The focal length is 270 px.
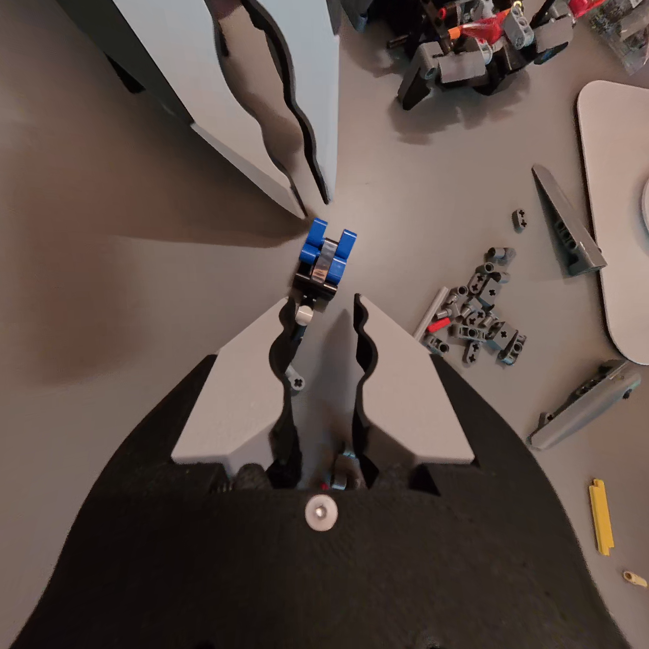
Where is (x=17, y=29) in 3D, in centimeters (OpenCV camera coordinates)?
(-16.8, -16.1, 14.9)

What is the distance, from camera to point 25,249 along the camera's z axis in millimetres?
137

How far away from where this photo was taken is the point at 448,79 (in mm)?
161

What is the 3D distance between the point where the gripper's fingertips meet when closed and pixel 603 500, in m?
0.218

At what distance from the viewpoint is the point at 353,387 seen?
159mm

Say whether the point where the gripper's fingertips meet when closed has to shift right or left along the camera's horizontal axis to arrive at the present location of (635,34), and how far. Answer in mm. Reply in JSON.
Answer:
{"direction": "right", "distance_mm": 257}

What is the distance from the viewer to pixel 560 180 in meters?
0.205

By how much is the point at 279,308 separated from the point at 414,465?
3.10 inches

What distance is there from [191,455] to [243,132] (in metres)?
0.122

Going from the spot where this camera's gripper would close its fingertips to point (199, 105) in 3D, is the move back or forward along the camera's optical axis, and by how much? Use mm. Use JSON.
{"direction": "back", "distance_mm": 48}

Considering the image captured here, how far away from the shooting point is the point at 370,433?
0.232ft

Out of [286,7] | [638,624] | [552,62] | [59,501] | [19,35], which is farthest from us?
[552,62]

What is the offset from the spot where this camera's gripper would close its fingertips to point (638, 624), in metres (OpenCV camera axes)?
(0.197, 0.203, 0.019)

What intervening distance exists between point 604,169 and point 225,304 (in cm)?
29.8

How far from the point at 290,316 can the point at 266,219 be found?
74 mm

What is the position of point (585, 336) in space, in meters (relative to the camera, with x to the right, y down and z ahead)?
(0.184, 0.008, 0.192)

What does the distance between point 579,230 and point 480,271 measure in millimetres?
82

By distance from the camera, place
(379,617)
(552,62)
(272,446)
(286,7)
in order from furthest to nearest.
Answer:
1. (552,62)
2. (286,7)
3. (272,446)
4. (379,617)

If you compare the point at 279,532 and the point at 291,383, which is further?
the point at 291,383

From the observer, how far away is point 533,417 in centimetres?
17.7

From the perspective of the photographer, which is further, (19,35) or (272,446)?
(19,35)

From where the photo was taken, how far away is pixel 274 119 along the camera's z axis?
17.0 cm

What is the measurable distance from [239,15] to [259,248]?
0.154 meters

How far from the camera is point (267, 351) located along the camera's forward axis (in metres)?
0.094

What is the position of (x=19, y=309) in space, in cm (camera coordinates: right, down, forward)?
(-15.0, -0.7, 13.4)

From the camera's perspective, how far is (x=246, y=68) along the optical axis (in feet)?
0.560

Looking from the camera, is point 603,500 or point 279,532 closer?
point 279,532
